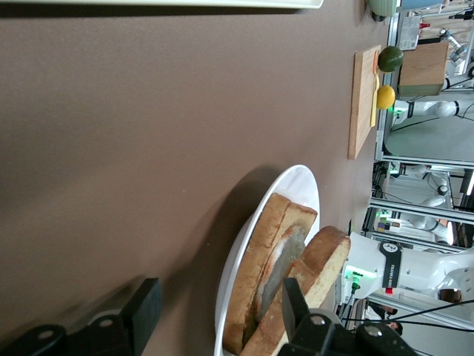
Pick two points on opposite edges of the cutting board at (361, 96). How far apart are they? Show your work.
Real size ≈ 24.8 cm
Endpoints: (355, 158), (367, 49)
Size in the image = √((367 - 355)² + (158 - 49)²) = 110 px
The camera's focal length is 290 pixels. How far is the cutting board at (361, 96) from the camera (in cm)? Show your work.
Distance from the camera = focal length · real size / size in the image = 290 · 24.8 / 110 = 65.4 cm
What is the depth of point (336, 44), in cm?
44.5
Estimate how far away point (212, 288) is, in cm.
21.4
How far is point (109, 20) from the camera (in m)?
0.115
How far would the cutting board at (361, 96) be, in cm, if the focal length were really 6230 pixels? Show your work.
Distance from the camera = focal length · real size / size in the image = 6230 · 24.8 / 110 = 1404.6 cm
